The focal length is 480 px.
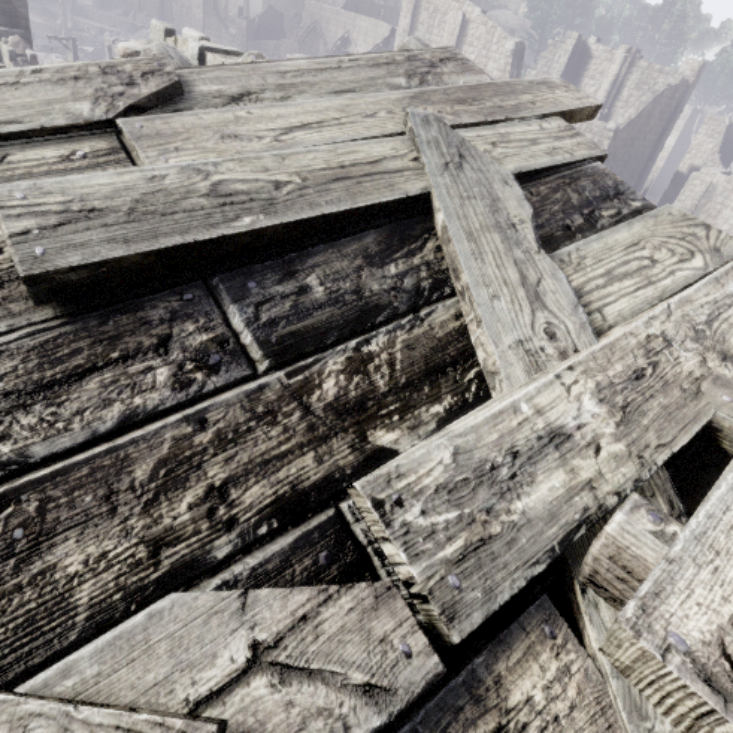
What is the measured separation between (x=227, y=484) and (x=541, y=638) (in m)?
1.14

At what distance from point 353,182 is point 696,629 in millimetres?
2317

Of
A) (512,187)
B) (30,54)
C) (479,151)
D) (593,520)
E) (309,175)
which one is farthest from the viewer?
(30,54)

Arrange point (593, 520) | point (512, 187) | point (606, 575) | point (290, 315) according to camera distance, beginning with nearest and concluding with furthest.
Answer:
point (606, 575) → point (593, 520) → point (290, 315) → point (512, 187)

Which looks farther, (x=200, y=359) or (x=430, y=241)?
(x=430, y=241)

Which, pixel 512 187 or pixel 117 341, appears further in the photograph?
pixel 512 187

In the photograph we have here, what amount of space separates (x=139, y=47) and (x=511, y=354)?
29.5ft

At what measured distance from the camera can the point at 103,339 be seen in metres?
1.93

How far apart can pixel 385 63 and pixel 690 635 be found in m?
4.05

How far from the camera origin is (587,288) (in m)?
2.55

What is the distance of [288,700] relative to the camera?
4.11 ft

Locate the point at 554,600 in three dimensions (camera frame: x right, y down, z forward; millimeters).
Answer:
(651, 800, 1655)

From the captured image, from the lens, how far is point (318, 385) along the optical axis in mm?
1969

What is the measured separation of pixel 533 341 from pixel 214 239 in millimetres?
1496

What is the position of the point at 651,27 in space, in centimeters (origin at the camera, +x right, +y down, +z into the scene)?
(3965, -4719, 6155)

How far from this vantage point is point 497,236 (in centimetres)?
248

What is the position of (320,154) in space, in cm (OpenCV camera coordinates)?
(-26, -120, 264)

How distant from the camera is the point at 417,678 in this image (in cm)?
130

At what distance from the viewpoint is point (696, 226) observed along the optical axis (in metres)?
3.06

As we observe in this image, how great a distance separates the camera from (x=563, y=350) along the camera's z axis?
2.14 metres

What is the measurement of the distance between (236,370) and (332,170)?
4.25 feet

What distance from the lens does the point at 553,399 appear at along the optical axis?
74.9 inches
